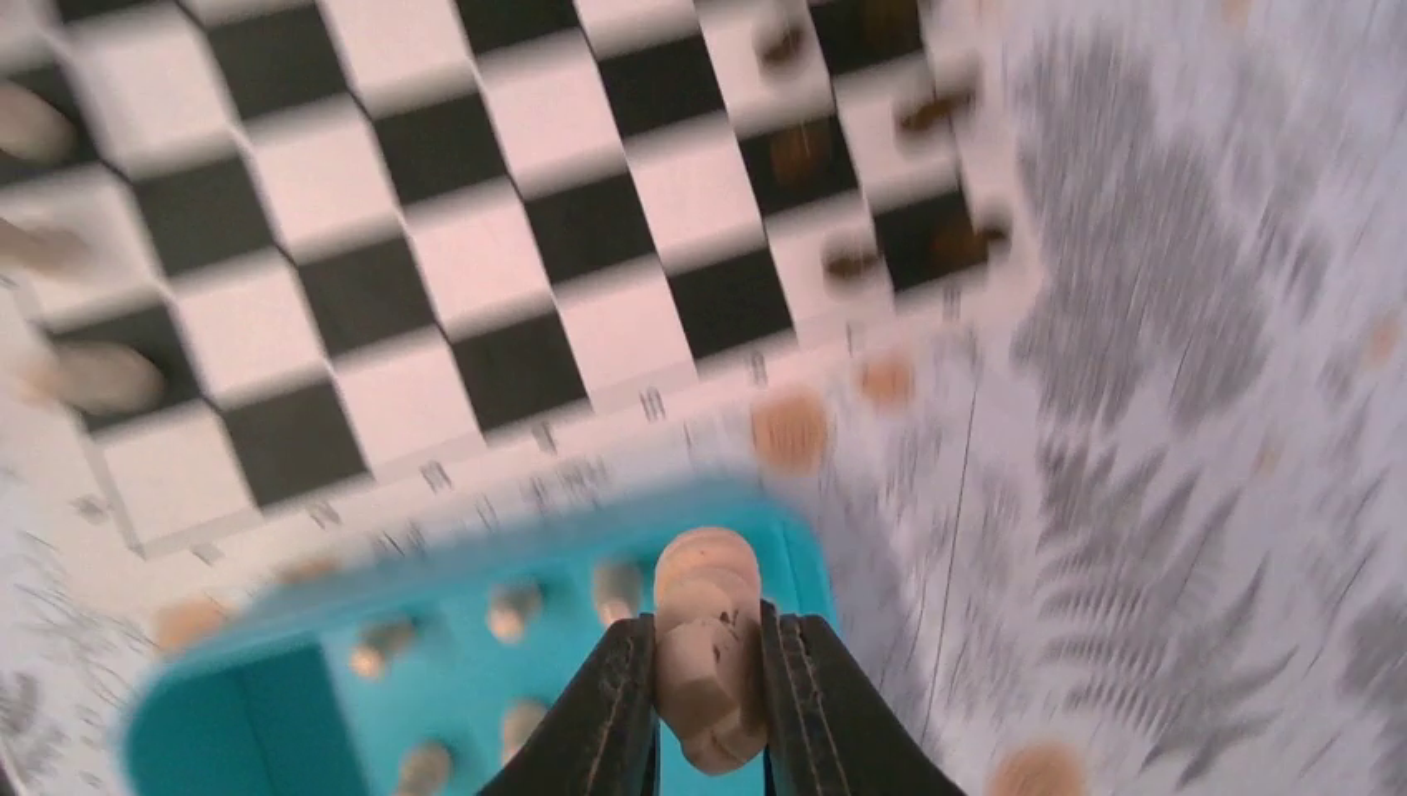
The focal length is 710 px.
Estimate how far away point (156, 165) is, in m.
0.214
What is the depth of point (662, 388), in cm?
24.1
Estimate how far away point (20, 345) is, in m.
0.212
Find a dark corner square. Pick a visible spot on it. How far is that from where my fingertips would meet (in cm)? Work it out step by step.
Where the fingertips would meet: at (721, 657), depth ≈ 9.5 cm
Dark corner square: at (515, 360), depth ≈ 23.3 cm
Ahead = object depth − fingertip depth = 23.3 − 9.5 = 13.8 cm
Right of the fingertips ≈ -6.5 cm
Down from the fingertips ≈ -4.8 cm
Distance = √(ahead² + right² + down²) = √(13.8² + (-6.5)² + (-4.8)²) = 16.0 cm
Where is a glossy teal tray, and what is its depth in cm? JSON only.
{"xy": [256, 720], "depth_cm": 22.9}
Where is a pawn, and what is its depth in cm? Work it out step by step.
Location: (100, 377)
Opposite edges: (93, 344), (93, 413)
Size in the image = 413 − 344 = 69 px
True size ≈ 2.0 cm
Depth = focal length × true size ÷ size in the image = 710 × 2.0 ÷ 69 = 20.6 cm
